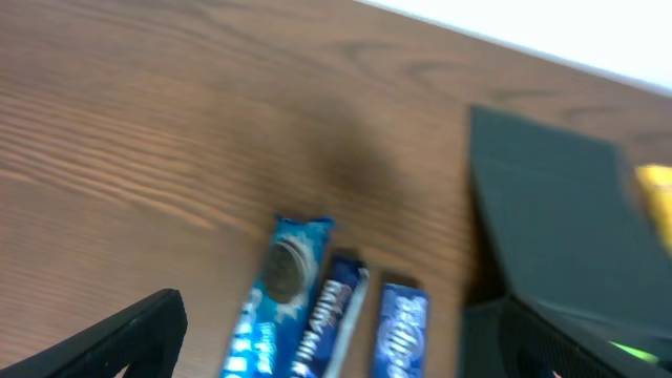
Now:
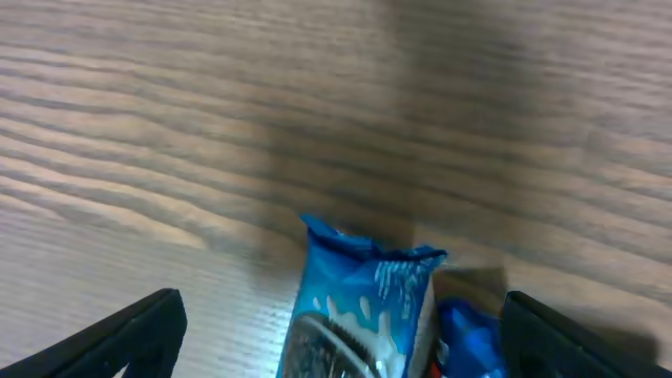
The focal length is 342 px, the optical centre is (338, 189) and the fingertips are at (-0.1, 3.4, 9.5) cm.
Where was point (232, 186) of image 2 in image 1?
[239, 202]
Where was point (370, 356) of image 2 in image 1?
[303, 254]
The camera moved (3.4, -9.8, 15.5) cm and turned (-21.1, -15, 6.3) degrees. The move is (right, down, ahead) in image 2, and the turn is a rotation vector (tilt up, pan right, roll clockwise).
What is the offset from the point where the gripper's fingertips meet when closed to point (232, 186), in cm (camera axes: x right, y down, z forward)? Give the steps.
Match in image 1: (239, 202)
Lens distortion: small
Corrected for the turn = (239, 202) rotated by (21.1, 15, -6.3) degrees = (324, 80)
Parallax in y = 80 − 186 = -106 px
Pixels from centre = 80 − 189 = -109 px
Depth = (focal length × move down − pixels from centre × move ahead) ÷ parallax = (342 × (-9.8) − (-109) × 15.5) ÷ (-106) = (-3351.6 − (-1689.5)) ÷ (-106) = -1662.1 ÷ (-106) = 15.7 cm
Right of the camera = (x − centre x) × depth ÷ focal length = (232 − 338) × 15.7 ÷ 342 = -4.9 cm
Down from the camera = (y − centre y) × depth ÷ focal length = (186 − 189) × 15.7 ÷ 342 = -0.1 cm
Offset = (right, down, depth) − fingertips = (-4.9, -0.1, 15.7) − (-0.1, 3.4, 9.5) = (-4.8, -3.5, 6.2) cm
Is that point where the fingertips would close? no
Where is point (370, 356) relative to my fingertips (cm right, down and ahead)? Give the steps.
Match in image 1: (303, 254)
Lens distortion: small
Corrected for the turn = (303, 254) rotated by (21.1, 15, -6.3) degrees = (394, 125)
Parallax in y = 125 − 356 = -231 px
Pixels from centre = 125 − 189 = -64 px
Depth = (focal length × move down − pixels from centre × move ahead) ÷ parallax = (342 × (-9.8) − (-64) × 15.5) ÷ (-231) = (-3351.6 − (-992)) ÷ (-231) = -2359.6 ÷ (-231) = 10.2 cm
Right of the camera = (x − centre x) × depth ÷ focal length = (370 − 338) × 10.2 ÷ 342 = 1.0 cm
Down from the camera = (y − centre y) × depth ÷ focal length = (356 − 189) × 10.2 ÷ 342 = 5.0 cm
Offset = (right, down, depth) − fingertips = (1.0, 5.0, 10.2) − (-0.1, 3.4, 9.5) = (1.1, 1.6, 0.7) cm
Is that point where the fingertips would close? maybe
